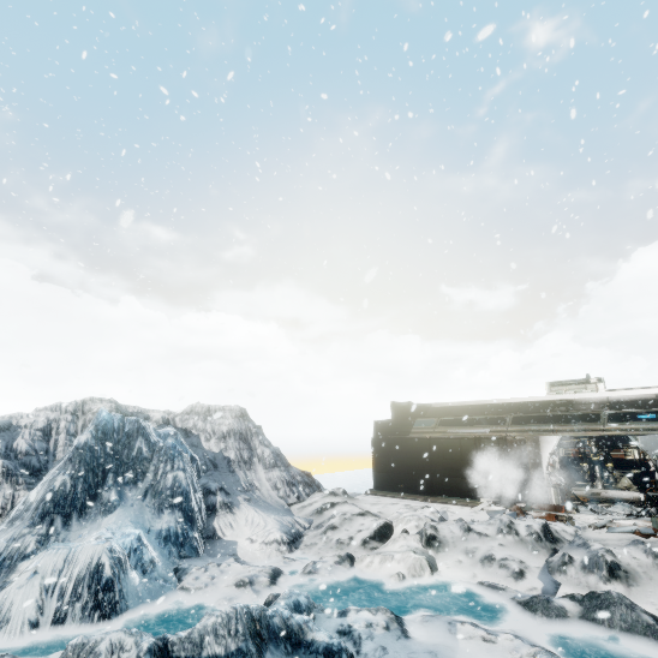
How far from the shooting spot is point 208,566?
37.6ft

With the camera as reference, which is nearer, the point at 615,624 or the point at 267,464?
the point at 615,624

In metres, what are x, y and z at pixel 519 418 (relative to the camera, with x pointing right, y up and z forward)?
(11.13, -5.35, 22.30)

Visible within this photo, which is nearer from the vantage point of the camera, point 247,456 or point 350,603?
point 350,603

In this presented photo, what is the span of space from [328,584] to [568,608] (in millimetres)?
6055

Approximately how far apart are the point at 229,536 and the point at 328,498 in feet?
17.3

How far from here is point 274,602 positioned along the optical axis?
8.12m

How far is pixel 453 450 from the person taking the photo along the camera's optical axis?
58.8 feet

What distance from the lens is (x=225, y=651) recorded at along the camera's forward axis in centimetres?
606

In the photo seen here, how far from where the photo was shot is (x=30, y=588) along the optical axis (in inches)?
353

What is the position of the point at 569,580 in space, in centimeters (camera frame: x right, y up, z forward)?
(636, -669, 1000)

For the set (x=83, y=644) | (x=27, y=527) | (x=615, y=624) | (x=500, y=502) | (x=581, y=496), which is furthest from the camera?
(x=581, y=496)

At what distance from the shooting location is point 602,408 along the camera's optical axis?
52.6 feet

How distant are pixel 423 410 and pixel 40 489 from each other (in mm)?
18040

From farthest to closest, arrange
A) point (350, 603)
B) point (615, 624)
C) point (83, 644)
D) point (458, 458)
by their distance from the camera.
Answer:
point (458, 458), point (350, 603), point (615, 624), point (83, 644)

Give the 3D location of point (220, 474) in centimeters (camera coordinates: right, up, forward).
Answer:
(-511, -697, 1803)

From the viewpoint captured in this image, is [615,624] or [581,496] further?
[581,496]

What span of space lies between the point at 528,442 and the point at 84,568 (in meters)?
15.6

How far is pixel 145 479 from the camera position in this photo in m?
15.3

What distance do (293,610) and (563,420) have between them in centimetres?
1879

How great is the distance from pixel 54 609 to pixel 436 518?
11643 mm

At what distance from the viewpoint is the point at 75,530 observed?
12334 millimetres

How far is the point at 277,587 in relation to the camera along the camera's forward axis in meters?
10.5
